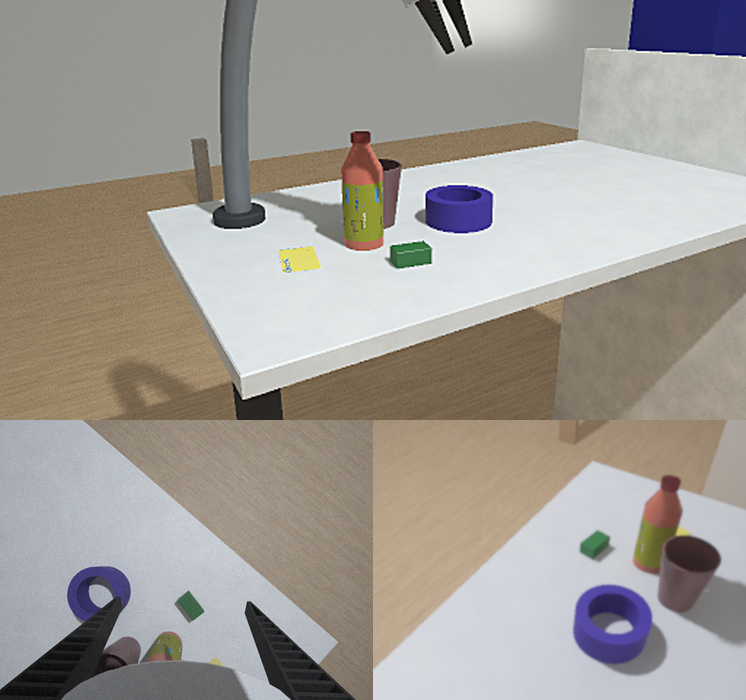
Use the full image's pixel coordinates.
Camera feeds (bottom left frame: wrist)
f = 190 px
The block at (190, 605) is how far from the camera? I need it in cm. about 40.5 centimeters
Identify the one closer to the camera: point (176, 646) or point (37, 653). point (176, 646)
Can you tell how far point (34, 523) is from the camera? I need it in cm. about 43.9 centimeters
